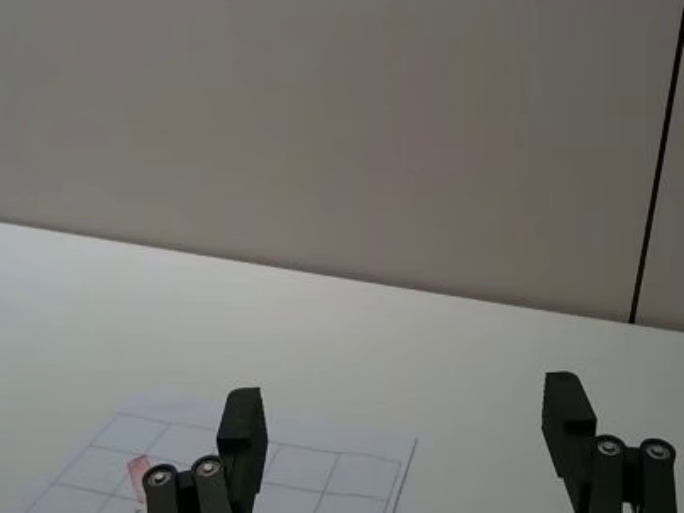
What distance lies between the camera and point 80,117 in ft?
2.099

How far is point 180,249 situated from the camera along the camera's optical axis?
2.183 feet

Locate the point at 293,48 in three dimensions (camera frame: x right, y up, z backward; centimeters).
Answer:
(-3.8, 16.8, -53.4)

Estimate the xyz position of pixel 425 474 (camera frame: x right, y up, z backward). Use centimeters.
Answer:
(5.1, -13.2, -40.6)

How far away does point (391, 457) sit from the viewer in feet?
1.372

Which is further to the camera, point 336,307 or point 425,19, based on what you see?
point 336,307

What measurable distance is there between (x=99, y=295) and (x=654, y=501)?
0.537 meters

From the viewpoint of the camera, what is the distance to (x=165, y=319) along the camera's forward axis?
0.556 m

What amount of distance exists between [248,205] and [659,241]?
1.157 ft

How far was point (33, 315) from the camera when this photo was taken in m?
0.564

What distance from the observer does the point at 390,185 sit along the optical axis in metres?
0.558

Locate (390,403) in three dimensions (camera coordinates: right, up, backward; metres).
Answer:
(0.034, -0.101, -0.461)

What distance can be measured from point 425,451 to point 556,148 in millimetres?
243

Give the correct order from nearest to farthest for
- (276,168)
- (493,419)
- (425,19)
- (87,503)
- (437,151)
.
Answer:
(87,503) < (493,419) < (425,19) < (437,151) < (276,168)

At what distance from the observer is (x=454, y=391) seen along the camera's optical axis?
469 millimetres

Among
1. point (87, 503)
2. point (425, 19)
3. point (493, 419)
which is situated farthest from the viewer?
point (425, 19)

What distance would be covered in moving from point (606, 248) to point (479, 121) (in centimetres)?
14.2

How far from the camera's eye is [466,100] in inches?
19.80

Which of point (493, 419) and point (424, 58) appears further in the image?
point (424, 58)

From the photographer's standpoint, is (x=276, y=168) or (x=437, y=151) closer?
(x=437, y=151)

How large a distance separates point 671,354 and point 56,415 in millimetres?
441

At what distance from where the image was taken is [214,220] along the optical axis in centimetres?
63.8

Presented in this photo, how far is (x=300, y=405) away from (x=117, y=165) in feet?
1.066
